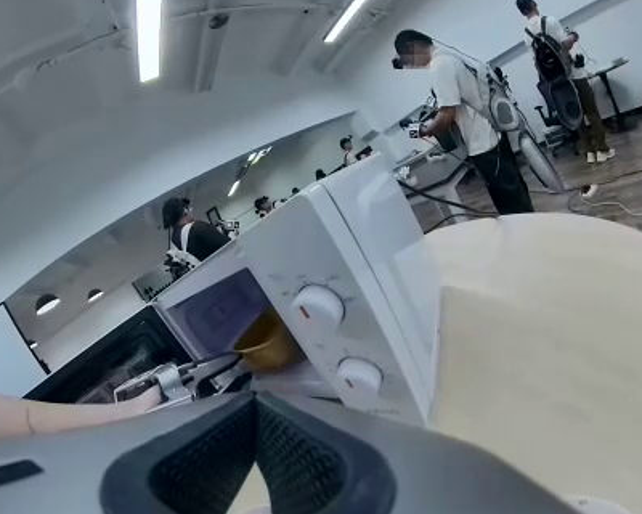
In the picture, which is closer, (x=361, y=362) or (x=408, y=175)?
(x=361, y=362)

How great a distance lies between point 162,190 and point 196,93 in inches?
62.53

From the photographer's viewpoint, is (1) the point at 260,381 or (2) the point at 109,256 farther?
(2) the point at 109,256

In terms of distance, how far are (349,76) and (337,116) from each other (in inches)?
35.07

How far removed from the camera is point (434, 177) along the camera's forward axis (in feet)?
4.387

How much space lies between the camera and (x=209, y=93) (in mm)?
2940

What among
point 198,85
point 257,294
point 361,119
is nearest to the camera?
point 257,294

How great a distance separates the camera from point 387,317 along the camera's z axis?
0.604 feet

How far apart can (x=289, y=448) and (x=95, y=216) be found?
328.1cm

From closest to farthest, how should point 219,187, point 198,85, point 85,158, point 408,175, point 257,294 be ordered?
1. point 257,294
2. point 408,175
3. point 85,158
4. point 198,85
5. point 219,187

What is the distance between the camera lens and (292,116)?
375.0 cm

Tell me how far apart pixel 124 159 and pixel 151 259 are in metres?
1.663

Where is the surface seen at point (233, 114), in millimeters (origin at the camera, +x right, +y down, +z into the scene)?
(-1201, -2138, 3150)

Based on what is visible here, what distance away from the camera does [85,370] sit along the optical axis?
0.266m

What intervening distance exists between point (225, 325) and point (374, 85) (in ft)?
16.526

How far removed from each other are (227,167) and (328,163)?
2426 mm

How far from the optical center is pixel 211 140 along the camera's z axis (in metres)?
2.940

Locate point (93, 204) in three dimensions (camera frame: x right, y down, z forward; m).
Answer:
(-2.601, -0.664, 2.022)

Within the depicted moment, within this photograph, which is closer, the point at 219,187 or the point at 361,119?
the point at 219,187

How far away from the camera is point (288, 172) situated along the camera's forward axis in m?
4.685

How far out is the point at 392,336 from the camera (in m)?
0.183

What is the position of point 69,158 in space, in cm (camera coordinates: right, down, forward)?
(-292.1, -127.9, 182.5)

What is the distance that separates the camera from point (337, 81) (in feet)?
14.581
